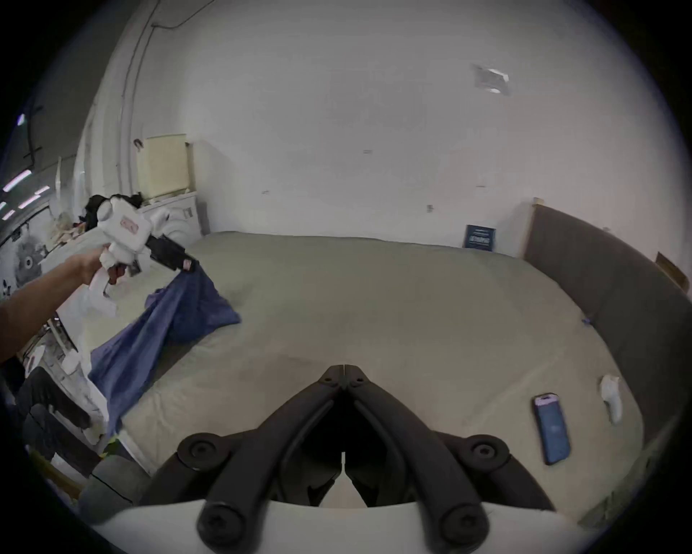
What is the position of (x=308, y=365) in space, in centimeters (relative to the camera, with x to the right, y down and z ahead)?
(-7.2, 17.1, 36.9)

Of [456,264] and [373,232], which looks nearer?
[456,264]

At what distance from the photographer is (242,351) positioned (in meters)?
0.389

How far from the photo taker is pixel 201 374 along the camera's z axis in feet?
1.055

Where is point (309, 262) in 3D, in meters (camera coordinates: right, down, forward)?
(-0.143, -0.058, 0.799)

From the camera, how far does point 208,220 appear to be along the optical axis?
1.419m

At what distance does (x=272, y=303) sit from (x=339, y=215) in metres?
0.748

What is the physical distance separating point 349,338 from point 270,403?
0.700 ft

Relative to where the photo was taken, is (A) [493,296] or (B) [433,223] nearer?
(A) [493,296]

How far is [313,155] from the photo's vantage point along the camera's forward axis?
3.340ft

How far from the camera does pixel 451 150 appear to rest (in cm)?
82.6

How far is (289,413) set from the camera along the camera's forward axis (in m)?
0.066

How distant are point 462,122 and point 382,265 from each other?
0.872 m

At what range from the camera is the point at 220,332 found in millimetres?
433

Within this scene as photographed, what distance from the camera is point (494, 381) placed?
29.9cm

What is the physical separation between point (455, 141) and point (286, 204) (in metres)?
1.034

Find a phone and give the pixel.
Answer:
[552, 430]

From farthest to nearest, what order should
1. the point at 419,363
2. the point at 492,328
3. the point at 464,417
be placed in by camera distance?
the point at 492,328, the point at 419,363, the point at 464,417
